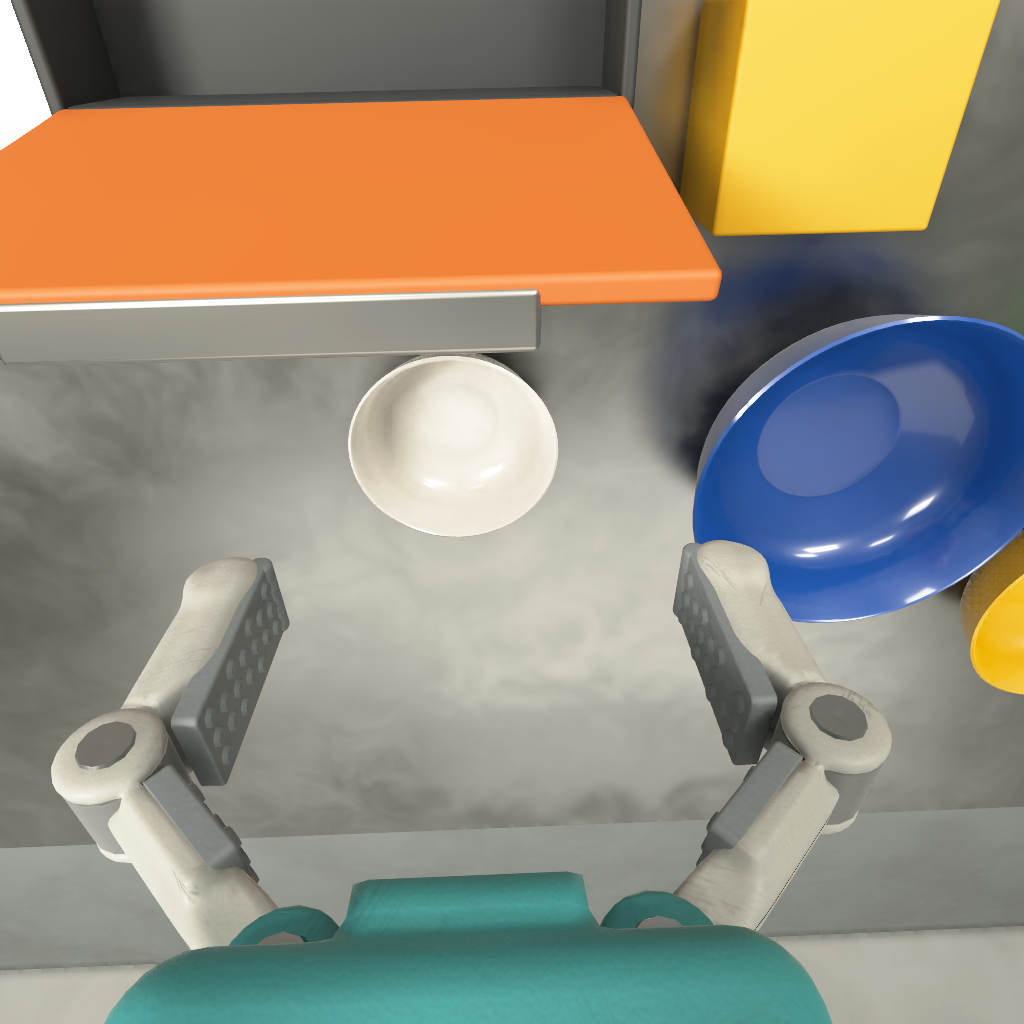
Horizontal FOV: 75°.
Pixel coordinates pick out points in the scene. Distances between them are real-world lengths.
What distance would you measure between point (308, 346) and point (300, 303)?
10 millimetres

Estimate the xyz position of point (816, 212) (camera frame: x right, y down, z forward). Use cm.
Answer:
(12.4, -12.2, 27.2)

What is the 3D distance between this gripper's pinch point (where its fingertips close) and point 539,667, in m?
0.414

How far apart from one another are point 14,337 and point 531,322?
0.396ft

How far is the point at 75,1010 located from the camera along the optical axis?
8.588 ft

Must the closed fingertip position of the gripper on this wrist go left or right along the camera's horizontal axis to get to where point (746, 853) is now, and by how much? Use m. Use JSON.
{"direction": "right", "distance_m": 0.031}

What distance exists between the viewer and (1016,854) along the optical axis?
8.029ft

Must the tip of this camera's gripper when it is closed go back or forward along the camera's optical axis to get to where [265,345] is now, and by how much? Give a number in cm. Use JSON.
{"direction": "forward", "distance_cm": 4.0}

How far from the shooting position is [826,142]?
257 mm

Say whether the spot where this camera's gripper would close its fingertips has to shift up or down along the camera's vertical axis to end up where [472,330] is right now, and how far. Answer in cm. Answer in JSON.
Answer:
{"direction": "up", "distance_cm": 5.5}

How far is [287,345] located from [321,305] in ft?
0.045

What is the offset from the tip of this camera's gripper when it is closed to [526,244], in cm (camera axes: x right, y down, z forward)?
(0.9, -7.8, 4.4)

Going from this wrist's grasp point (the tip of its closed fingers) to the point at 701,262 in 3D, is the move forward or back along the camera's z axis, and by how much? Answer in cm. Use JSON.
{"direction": "forward", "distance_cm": 3.6}

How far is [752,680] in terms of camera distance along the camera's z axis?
9.0 cm

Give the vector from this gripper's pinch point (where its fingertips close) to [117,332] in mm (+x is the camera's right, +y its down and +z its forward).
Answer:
(-86, -54, 37)

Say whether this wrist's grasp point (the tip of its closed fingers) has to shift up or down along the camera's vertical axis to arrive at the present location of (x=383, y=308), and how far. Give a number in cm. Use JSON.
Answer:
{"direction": "up", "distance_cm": 5.9}

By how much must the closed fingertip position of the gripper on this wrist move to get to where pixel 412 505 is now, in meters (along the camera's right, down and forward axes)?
(-0.052, -0.016, 0.267)

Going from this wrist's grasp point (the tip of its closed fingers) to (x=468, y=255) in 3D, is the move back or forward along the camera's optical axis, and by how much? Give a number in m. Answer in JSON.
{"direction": "forward", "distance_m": 0.040}

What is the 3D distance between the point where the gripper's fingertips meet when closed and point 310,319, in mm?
79

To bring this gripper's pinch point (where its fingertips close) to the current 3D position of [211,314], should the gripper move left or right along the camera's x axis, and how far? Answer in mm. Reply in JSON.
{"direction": "left", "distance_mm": 64}
